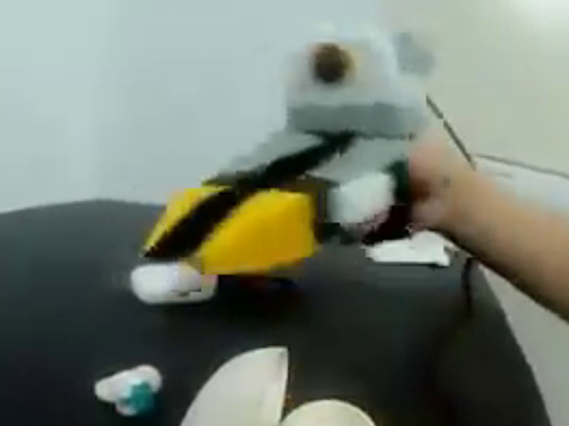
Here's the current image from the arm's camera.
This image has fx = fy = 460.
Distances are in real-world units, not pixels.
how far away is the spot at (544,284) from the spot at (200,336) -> 243 millimeters
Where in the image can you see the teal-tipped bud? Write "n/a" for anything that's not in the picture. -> (135,394)
